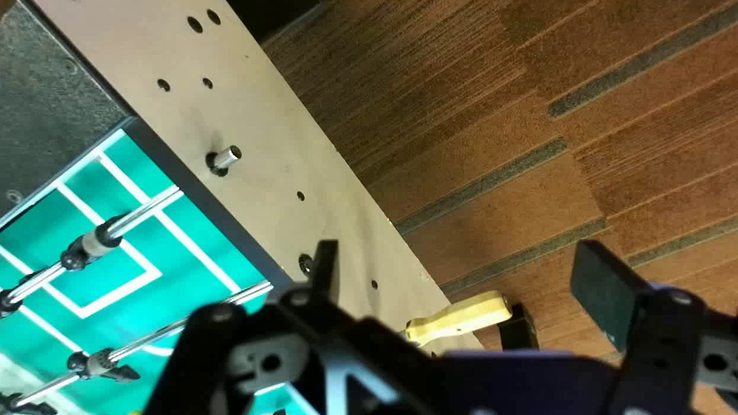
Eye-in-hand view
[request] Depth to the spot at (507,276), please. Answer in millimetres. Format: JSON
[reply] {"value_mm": 1555}
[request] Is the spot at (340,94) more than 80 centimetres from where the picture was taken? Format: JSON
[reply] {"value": true}
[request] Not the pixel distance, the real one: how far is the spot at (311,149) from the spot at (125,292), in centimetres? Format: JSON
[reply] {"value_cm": 37.4}
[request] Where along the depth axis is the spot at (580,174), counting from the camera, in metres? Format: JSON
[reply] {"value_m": 1.313}
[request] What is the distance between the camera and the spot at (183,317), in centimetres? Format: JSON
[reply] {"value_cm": 70.1}
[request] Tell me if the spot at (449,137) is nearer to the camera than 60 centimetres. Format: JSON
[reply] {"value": false}
